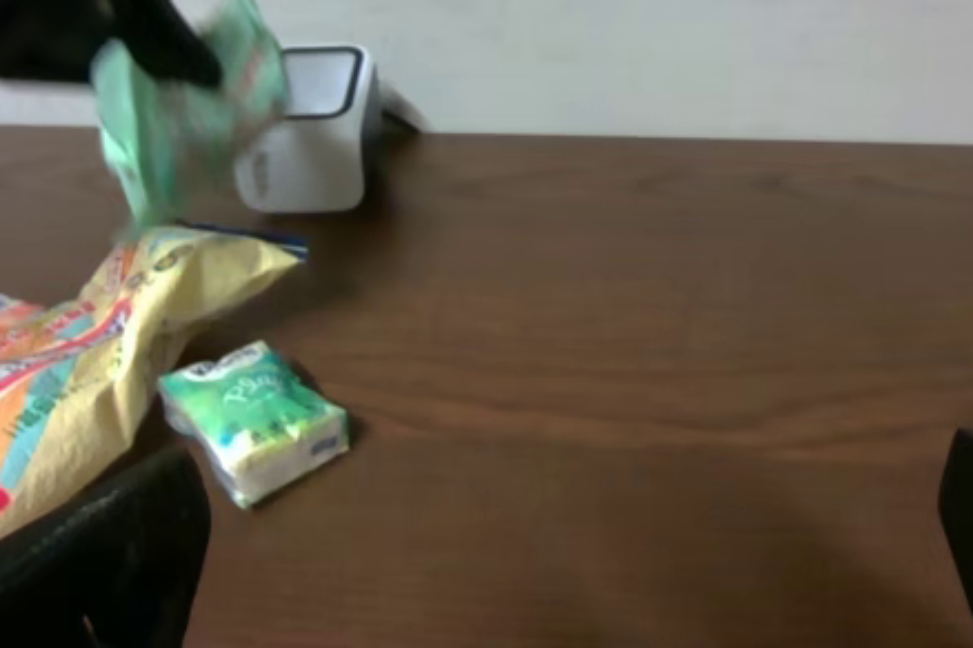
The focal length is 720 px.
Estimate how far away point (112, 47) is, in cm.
27.7
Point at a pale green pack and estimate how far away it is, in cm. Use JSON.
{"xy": [263, 422], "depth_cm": 29.1}
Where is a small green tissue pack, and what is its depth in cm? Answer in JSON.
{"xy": [178, 127], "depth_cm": 31.7}
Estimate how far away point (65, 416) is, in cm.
27.4
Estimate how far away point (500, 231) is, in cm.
48.1
